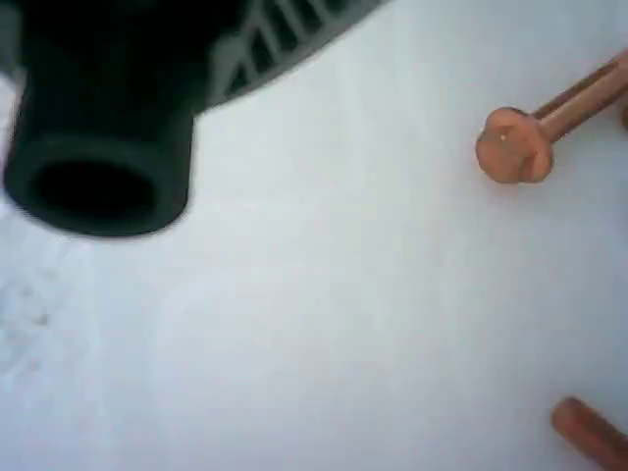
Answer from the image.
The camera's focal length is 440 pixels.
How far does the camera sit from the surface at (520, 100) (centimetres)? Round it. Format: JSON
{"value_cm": 22}
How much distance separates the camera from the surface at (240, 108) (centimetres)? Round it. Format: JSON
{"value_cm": 22}
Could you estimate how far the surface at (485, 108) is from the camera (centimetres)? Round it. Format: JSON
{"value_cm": 22}
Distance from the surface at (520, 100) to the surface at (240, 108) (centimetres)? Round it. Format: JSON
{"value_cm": 14}
